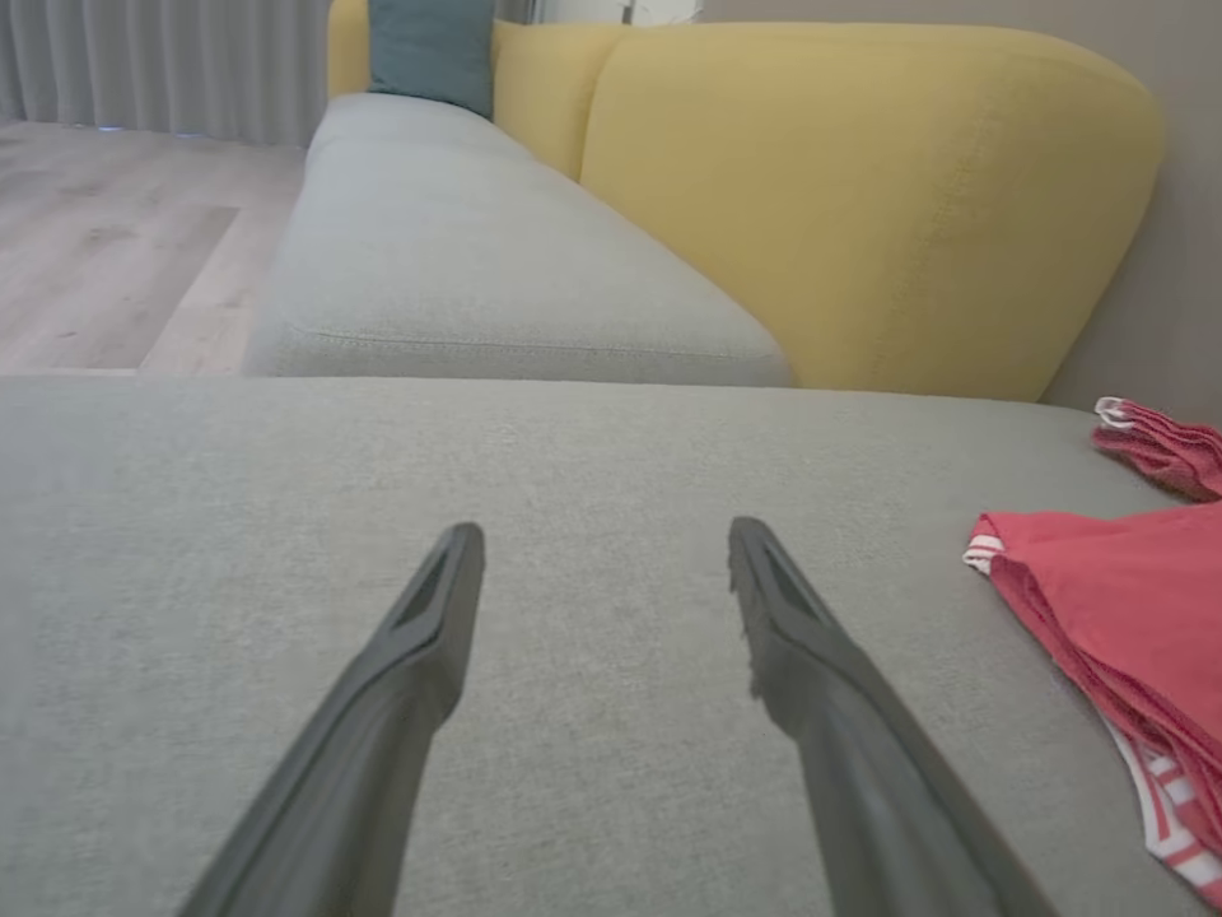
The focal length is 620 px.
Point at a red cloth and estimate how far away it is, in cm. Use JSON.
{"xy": [1188, 456], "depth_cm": 42.3}
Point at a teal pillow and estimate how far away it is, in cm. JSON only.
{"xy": [429, 33], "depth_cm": 222.2}
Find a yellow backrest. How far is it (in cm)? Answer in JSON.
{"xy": [892, 173], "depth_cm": 62.2}
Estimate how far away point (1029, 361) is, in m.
0.71
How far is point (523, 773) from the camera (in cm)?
18.2
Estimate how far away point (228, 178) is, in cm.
230.3
